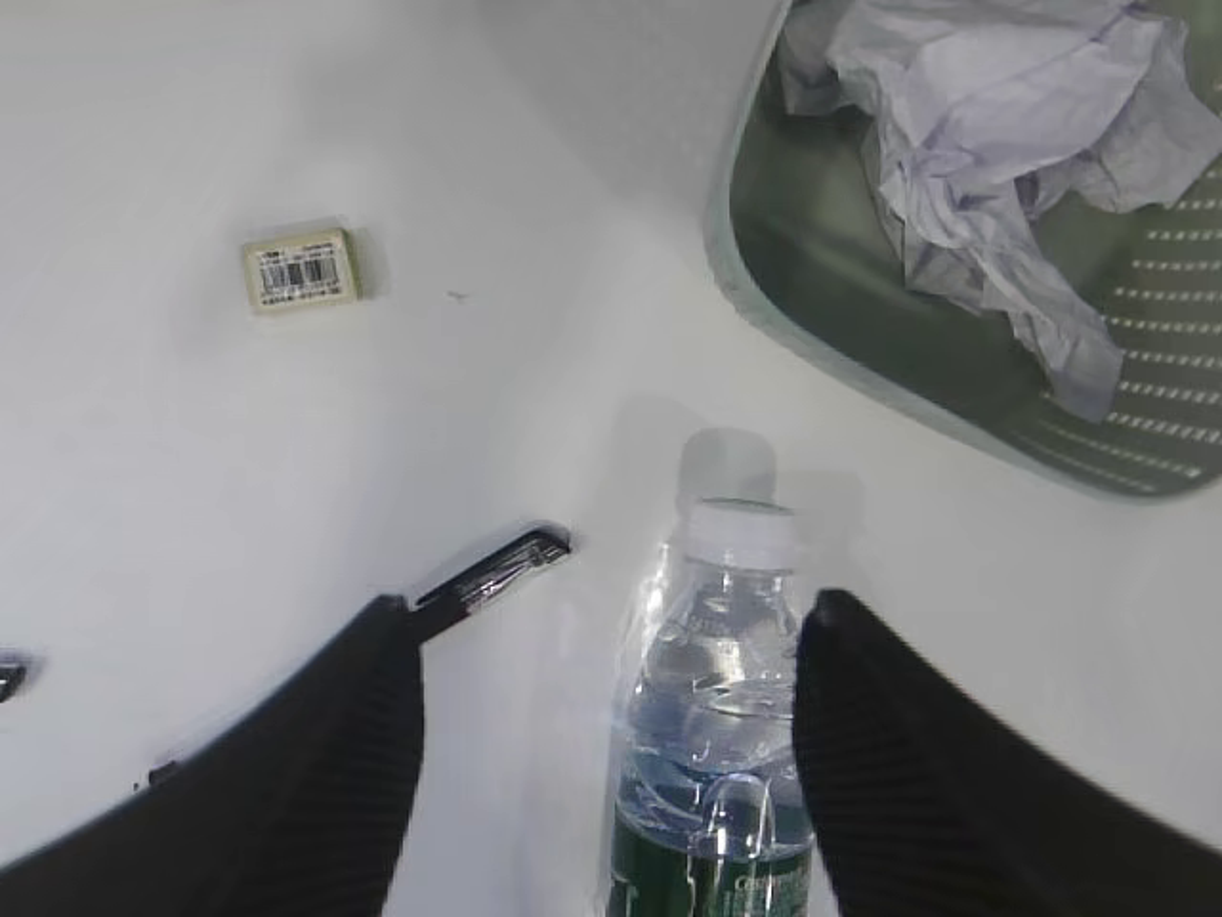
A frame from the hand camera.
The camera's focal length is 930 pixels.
Q1. how far away is the small eraser from the camera in this shot
A1. The camera is 0.290 meters from the small eraser.

Q2. depth of the white cap
A2. Close to 0.272 meters.

Q3. Can I get the width of the small eraser?
A3. Best guess: 0.022 meters.

